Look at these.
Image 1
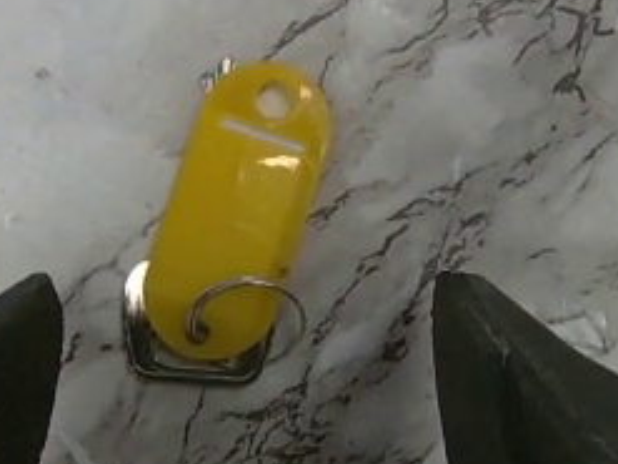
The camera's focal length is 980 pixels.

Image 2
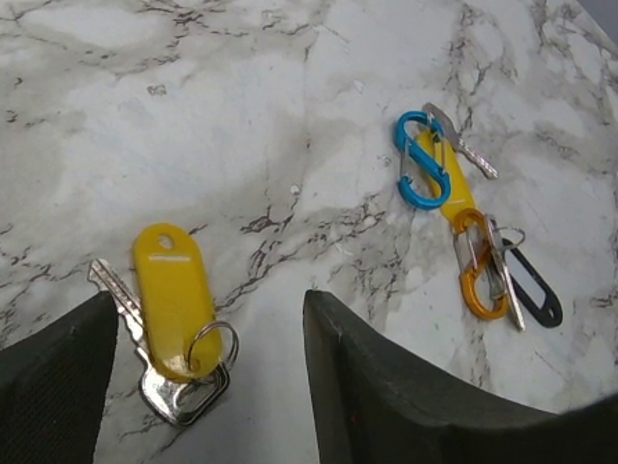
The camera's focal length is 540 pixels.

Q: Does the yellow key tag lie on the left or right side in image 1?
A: Left
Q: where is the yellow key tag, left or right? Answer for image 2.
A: Left
